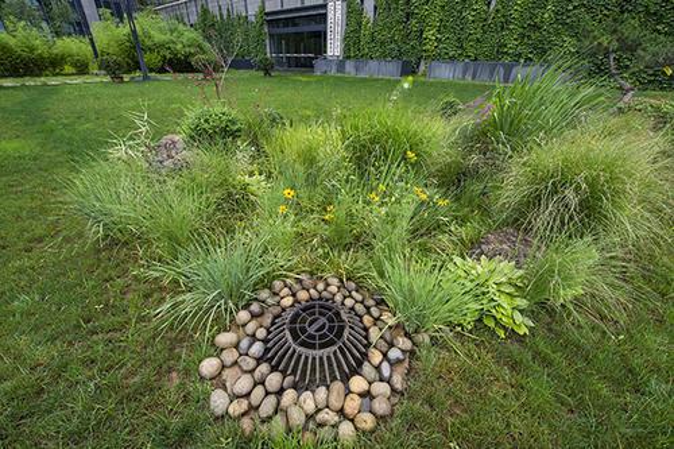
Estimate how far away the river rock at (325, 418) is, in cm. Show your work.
Edges: (314, 417), (339, 417)
Physical size ≈ 10.8 cm
Size in the image = 339 − 314 = 25 px
Focal length ≈ 300 px
Depth = focal length × physical size / size in the image = 300 × 10.8 / 25 = 129.6 cm
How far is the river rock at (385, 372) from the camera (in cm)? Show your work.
Edges: (384, 360), (385, 381)
Physical size ≈ 10.6 cm
Size in the image = √((385 − 384)² + (381 − 360)²) = 21 px
Depth = focal length × physical size / size in the image = 300 × 10.6 / 21 = 151.4 cm
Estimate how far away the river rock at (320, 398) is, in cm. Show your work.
Edges: (320, 386), (322, 408)
Physical size ≈ 10.2 cm
Size in the image = √((322 − 320)² + (408 − 386)²) = 22 px
Depth = focal length × physical size / size in the image = 300 × 10.2 / 22 = 139.1 cm
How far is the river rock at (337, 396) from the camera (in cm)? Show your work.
Edges: (339, 380), (333, 410)
Physical size ≈ 13.8 cm
Size in the image = √((339 − 333)² + (410 − 380)²) = 31 px
Depth = focal length × physical size / size in the image = 300 × 13.8 / 31 = 133.5 cm
